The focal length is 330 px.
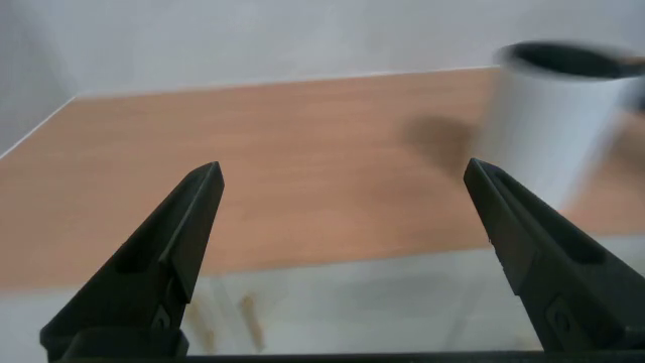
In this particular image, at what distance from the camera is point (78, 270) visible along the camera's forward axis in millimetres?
415

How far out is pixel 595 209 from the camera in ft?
1.568

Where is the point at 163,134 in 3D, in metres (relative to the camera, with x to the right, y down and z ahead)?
(-0.326, -0.103, 0.679)

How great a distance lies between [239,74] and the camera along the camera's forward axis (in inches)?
34.25

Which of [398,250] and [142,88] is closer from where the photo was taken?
[398,250]

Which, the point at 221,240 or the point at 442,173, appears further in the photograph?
the point at 442,173

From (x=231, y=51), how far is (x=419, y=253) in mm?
686

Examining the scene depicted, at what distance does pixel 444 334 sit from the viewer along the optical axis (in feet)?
2.182

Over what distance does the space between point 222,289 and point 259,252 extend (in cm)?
8.7

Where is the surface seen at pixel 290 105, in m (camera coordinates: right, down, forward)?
(-0.071, -0.184, 0.767)

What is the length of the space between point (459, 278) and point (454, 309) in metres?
0.108

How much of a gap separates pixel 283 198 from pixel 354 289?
0.579 feet

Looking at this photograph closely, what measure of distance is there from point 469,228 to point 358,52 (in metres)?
0.596

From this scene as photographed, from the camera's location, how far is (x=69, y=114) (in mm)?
766

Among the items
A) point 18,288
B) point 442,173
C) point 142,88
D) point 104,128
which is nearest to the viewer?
point 18,288

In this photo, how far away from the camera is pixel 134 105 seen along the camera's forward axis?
795 millimetres

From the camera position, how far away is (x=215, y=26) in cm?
78.9

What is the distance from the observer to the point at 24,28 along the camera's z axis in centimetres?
71.2

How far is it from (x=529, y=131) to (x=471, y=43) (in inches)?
23.63

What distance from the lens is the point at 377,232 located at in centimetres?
44.9

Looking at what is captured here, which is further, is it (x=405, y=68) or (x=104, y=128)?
(x=405, y=68)

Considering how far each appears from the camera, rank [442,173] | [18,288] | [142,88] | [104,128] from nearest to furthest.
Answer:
[18,288] → [442,173] → [104,128] → [142,88]

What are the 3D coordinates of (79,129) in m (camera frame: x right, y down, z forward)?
(-0.525, -0.119, 0.706)
